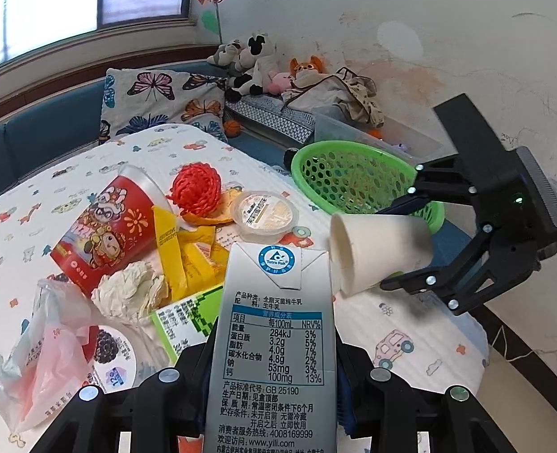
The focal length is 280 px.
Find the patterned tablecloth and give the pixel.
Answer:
(4, 228)

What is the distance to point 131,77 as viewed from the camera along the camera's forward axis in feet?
3.068

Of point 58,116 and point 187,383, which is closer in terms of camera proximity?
point 187,383

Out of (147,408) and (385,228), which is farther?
(385,228)

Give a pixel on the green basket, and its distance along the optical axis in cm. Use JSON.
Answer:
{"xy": [353, 179], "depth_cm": 56.9}

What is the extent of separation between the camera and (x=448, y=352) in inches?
8.31

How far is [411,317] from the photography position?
0.790 ft

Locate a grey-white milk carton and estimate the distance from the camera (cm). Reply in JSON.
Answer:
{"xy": [273, 375], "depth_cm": 8.4}

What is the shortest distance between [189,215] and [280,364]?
22.2 centimetres

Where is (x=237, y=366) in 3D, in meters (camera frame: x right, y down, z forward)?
(-0.014, 0.047, 0.084)

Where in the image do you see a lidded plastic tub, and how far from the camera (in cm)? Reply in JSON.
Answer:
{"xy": [263, 214], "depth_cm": 28.9}

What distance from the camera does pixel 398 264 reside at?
21.5 centimetres

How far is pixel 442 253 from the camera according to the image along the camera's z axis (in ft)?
2.574

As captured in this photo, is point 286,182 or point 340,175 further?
point 340,175

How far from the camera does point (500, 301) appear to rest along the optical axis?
848mm

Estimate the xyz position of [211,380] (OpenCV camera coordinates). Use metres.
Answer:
(-0.023, 0.051, 0.080)

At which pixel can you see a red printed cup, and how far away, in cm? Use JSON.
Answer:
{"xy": [111, 228], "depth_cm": 20.8}

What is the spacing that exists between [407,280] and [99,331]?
0.252 metres

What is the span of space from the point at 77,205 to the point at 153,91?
91.4cm

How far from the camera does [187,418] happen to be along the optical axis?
6.2 cm

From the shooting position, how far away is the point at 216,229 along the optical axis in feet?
0.999

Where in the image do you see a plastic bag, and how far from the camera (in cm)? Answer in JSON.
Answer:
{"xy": [44, 353], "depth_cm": 12.7}

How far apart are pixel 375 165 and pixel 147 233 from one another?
46.3 cm
